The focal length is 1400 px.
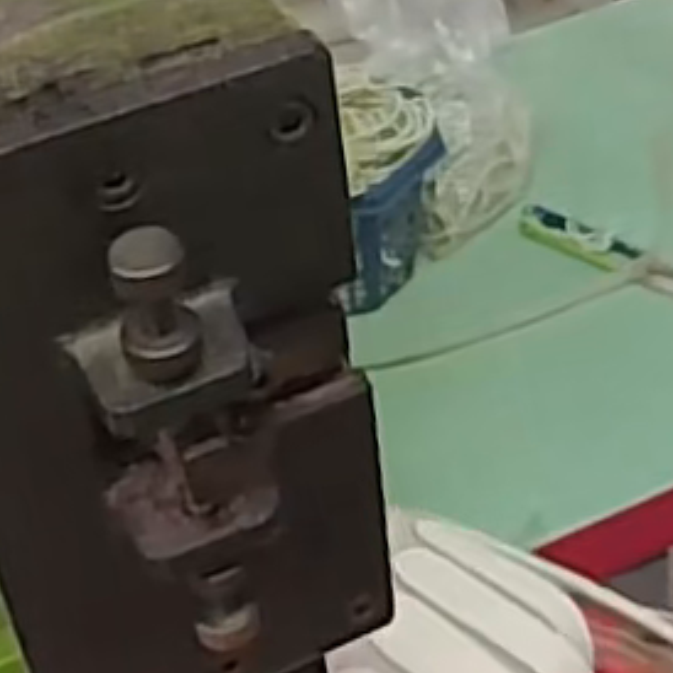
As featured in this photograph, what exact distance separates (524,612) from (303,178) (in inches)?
7.91

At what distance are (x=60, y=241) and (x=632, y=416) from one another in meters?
0.504

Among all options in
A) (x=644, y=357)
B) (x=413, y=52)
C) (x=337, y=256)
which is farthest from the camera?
(x=413, y=52)

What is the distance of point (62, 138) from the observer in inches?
8.33

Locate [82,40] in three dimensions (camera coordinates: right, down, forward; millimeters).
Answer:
(-42, -49, 226)

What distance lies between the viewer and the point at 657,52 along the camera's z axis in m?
0.866

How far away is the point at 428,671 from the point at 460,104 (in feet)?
1.474

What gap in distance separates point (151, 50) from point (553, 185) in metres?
0.574

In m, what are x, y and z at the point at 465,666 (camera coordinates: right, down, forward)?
(0.033, 0.084, 0.374)

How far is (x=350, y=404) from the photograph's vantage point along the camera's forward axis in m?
0.272

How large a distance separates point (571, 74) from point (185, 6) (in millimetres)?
659

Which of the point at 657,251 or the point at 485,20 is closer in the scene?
the point at 657,251

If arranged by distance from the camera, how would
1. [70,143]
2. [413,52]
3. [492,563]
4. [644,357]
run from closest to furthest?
[70,143], [492,563], [644,357], [413,52]

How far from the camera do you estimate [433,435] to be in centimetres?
66.7

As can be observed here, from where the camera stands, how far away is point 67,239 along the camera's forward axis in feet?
0.730

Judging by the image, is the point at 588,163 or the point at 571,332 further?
the point at 588,163

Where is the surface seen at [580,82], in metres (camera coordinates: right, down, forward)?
(0.149, -0.155, 0.851)

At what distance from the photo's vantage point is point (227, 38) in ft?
0.734

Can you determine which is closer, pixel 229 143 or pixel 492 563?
pixel 229 143

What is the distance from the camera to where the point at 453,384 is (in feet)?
2.260

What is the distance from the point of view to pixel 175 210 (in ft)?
0.740

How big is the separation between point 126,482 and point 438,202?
1.673 feet

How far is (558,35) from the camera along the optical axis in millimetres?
914
